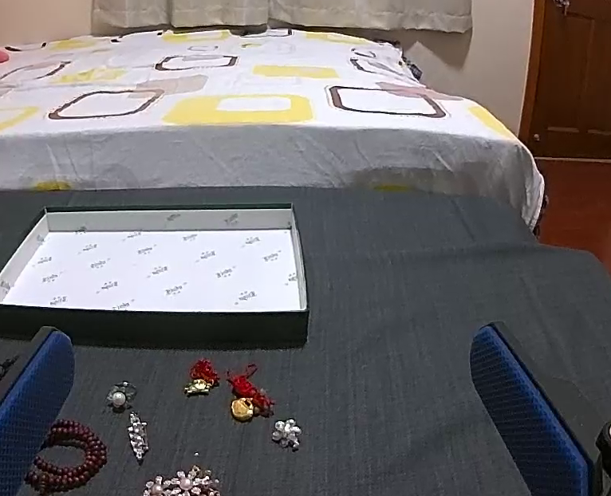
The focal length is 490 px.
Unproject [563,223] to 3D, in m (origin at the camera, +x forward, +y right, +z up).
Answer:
(1.761, 1.031, 0.074)

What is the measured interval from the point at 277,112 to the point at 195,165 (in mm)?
173

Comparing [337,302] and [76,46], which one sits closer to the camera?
[337,302]

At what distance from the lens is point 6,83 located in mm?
1179

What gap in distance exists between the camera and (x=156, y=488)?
294mm

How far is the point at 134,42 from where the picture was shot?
1721 millimetres

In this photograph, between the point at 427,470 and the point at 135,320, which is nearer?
the point at 427,470

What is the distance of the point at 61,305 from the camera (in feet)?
1.519

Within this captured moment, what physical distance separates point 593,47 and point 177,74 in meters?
2.106

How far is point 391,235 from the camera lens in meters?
0.621

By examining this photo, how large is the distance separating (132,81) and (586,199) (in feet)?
6.279

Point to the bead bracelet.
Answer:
(74, 451)

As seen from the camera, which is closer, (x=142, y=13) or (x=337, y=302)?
(x=337, y=302)

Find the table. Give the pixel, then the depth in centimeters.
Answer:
(465, 300), 49.4 centimeters

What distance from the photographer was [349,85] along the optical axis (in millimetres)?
1055

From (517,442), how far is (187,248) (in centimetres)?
51.3

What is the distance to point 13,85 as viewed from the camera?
113.7cm

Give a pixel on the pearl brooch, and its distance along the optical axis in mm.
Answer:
[183, 495], 290 mm

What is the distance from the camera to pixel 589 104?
7.253 ft

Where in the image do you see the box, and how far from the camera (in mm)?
[146, 328], 418 mm

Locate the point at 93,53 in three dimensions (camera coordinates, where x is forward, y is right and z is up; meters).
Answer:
(1.514, -0.746, 0.676)
